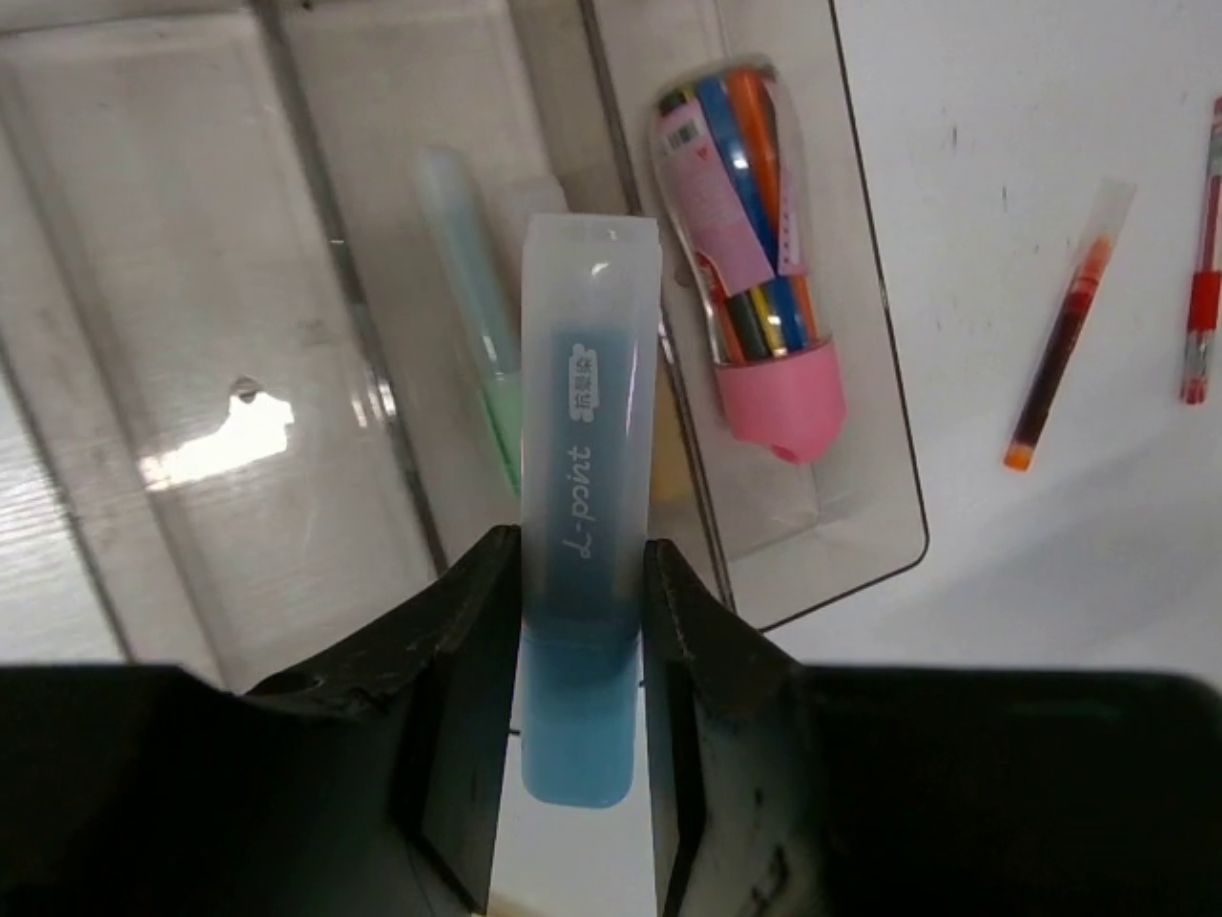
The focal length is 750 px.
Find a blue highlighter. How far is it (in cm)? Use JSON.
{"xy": [592, 268], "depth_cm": 12.4}
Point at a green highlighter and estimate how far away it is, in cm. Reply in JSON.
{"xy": [443, 182], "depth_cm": 24.6}
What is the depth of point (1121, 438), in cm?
36.8
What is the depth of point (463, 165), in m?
0.249
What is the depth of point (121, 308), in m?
0.221
